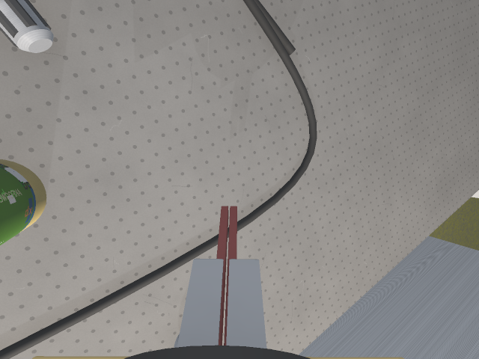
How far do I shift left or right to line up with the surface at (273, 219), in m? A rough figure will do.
Right: 0.04 meters.
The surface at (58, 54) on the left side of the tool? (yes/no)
Yes.
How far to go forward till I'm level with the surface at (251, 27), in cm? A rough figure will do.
10 centimeters.
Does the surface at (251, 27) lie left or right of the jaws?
Right.
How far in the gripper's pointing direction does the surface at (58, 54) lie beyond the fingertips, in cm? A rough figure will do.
4 centimeters.
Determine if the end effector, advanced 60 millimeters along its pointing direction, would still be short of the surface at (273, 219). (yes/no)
No.
